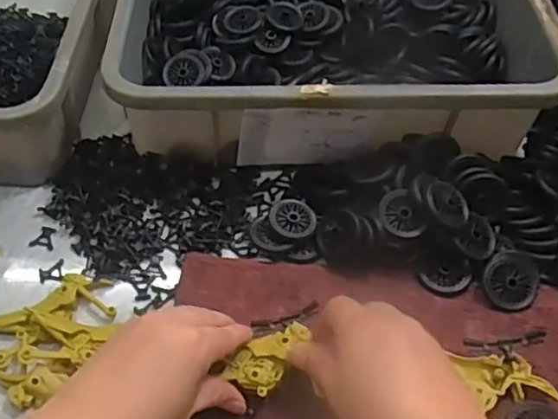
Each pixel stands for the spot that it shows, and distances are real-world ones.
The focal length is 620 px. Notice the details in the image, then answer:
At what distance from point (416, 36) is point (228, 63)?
0.573 feet

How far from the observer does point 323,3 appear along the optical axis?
637mm

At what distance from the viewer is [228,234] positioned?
496 mm

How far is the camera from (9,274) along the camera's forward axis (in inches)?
18.09

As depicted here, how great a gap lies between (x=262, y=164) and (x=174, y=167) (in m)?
0.077

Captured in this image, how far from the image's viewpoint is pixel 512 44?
23.38 inches

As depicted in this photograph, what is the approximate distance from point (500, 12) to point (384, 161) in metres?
0.222

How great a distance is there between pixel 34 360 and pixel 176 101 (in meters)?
0.215

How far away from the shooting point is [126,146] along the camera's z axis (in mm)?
551

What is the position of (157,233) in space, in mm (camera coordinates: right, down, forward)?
(-99, 19, 495)

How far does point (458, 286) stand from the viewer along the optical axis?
0.478 meters

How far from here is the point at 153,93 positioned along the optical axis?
18.29 inches

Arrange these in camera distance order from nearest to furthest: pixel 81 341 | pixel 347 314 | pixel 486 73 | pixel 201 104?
pixel 347 314 < pixel 81 341 < pixel 201 104 < pixel 486 73

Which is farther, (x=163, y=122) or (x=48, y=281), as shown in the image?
(x=163, y=122)

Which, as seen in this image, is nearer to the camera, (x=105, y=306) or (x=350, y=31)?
(x=105, y=306)

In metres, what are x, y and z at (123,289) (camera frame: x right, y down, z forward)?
(-0.120, 0.062, 0.463)

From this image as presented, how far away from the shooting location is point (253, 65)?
59.2cm

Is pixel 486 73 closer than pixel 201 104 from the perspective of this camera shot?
No

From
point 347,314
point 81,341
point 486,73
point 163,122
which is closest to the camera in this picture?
point 347,314

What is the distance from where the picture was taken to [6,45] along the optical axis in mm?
597

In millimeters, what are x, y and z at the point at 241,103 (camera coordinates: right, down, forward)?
(-29, -79, 464)

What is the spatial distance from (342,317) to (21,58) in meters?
0.413

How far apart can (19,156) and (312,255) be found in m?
0.254
